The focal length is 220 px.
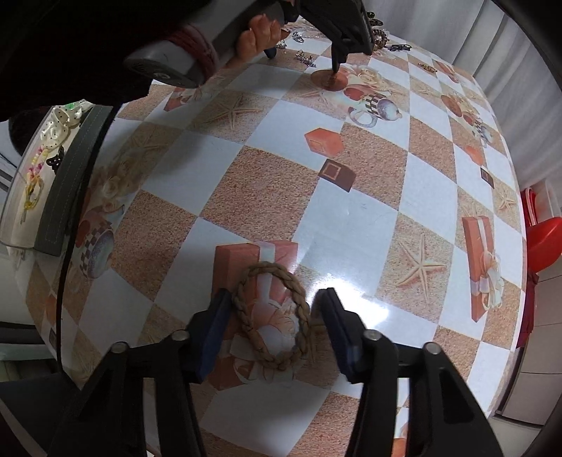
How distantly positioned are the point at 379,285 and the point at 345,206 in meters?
0.06

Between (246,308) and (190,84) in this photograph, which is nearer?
(190,84)

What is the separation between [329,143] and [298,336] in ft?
0.47

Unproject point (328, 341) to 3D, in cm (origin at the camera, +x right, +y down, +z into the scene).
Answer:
(3.2, 6.1, 11.7)

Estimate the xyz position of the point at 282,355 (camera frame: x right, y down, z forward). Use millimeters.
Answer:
(5, 68, 115)

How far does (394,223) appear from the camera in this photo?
0.451 feet

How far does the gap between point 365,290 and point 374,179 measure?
83 mm

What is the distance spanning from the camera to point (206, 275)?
0.13m

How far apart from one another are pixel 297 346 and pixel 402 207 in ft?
0.40

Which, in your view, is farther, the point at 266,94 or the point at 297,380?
the point at 266,94

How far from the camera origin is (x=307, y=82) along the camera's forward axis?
182 millimetres

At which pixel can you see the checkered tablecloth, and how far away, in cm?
(368, 218), 13.9 cm

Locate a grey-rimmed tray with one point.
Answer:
(66, 175)

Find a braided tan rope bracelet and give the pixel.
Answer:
[272,316]

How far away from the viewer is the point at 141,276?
128 mm

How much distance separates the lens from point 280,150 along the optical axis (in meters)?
0.15

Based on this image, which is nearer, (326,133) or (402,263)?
(402,263)

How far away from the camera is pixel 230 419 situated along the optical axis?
0.10 m

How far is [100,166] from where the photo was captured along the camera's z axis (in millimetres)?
156

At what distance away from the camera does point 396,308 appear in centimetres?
12.1
